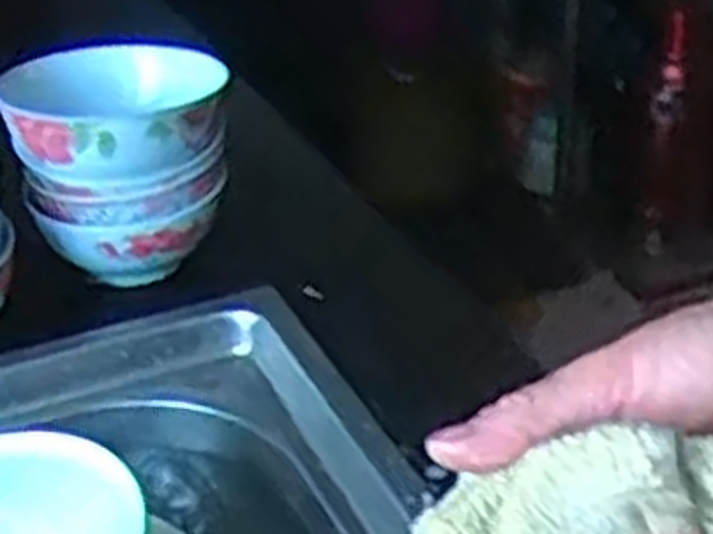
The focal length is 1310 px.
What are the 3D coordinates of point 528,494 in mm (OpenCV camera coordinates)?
(48, 64, 376)

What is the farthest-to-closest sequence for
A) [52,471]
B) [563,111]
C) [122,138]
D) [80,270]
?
[563,111], [80,270], [122,138], [52,471]

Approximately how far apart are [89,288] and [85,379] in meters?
0.065

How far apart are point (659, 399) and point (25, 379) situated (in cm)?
37.3

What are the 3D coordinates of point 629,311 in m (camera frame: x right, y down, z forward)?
(0.485, 0.080, 2.403)

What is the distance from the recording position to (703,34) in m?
2.470

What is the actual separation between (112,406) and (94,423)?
1.3cm

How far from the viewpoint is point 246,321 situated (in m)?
0.698

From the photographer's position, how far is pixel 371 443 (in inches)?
23.99

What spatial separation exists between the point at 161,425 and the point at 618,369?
32.8cm

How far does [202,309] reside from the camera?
70.7cm

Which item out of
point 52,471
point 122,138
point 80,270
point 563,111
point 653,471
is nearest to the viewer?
point 653,471

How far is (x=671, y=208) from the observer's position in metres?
2.471

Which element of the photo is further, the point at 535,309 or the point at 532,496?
the point at 535,309

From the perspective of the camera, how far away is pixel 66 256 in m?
0.712

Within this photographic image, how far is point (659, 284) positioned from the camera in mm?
2417

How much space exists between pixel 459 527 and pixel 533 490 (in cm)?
2.5

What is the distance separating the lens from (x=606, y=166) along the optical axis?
2332 mm

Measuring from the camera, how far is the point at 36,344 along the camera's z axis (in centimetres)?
67.5

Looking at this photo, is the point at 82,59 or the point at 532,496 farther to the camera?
the point at 82,59

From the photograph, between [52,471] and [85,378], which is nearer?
[52,471]

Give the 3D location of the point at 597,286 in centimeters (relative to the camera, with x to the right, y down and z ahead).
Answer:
(42.9, 3.5, 240.1)

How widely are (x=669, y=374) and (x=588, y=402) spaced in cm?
2.6
